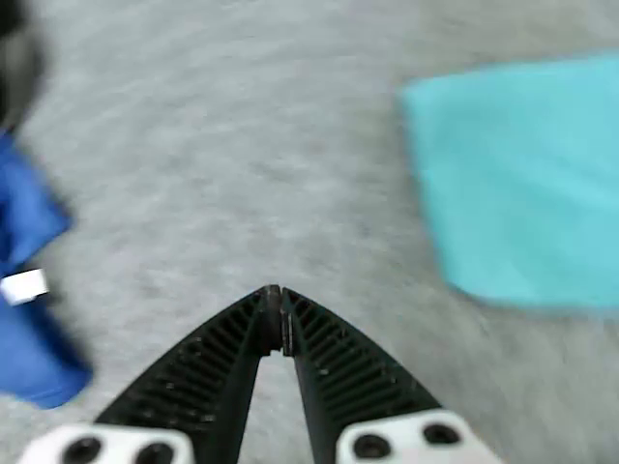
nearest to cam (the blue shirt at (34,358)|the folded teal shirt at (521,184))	The blue shirt
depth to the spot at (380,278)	27.2 cm
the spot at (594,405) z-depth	27.8 cm
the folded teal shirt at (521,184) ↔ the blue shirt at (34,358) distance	30.1 cm
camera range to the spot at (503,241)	27.8 cm
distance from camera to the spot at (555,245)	28.1 cm
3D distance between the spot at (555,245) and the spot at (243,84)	22.1 cm
